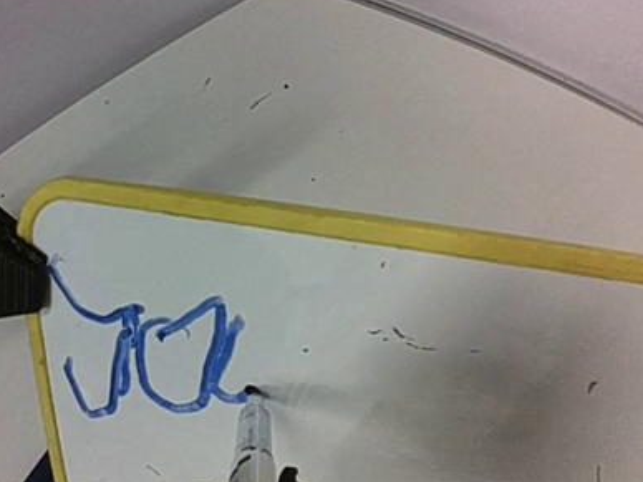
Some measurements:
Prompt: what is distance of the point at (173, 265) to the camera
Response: About 14.5 centimeters

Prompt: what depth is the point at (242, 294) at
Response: About 14.3 centimeters

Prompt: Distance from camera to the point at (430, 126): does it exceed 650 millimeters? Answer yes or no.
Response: No

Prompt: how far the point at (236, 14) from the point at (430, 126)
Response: About 27.8 centimeters

